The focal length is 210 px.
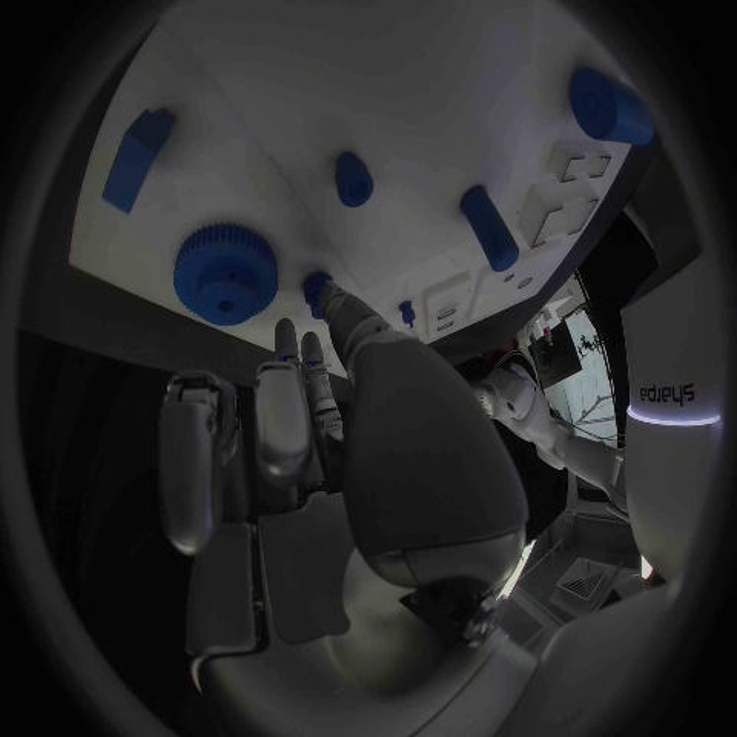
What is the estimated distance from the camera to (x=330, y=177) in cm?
7.1

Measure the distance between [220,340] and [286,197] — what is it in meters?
0.128

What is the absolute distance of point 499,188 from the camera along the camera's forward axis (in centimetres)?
8.6

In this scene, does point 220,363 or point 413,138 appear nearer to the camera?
point 413,138

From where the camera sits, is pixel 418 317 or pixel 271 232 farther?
pixel 418 317

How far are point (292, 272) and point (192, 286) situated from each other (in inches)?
2.43

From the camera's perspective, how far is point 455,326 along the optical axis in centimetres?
29.0

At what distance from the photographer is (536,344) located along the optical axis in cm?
144.3

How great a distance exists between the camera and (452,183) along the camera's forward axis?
0.082 m

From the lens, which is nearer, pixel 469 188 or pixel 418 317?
pixel 469 188

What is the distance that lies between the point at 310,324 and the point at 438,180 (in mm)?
141

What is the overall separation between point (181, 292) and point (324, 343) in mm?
154

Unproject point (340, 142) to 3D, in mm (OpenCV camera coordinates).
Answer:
(-9, -67, 59)

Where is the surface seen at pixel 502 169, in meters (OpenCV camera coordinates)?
(0.074, -0.084, 0.075)

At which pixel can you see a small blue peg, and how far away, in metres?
(318, 283), 0.130 metres

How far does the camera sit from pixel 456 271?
17.6 cm

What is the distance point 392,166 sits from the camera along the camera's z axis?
72 millimetres

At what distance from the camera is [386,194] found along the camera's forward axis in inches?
3.29

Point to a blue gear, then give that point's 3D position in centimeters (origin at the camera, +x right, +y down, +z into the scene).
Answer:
[228, 275], at (-6.7, -3.7, 8.6)
